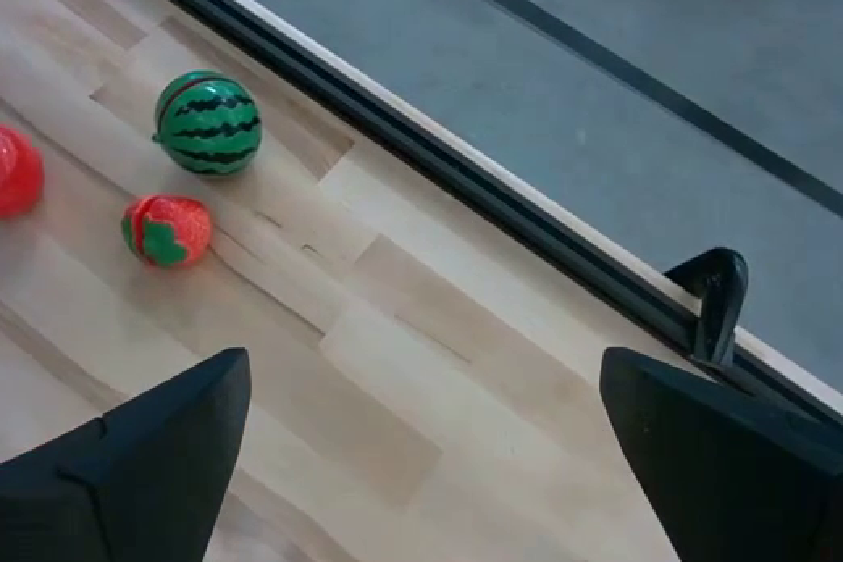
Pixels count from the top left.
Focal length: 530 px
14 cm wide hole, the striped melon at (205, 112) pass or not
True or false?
true

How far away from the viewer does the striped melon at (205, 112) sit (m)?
0.302

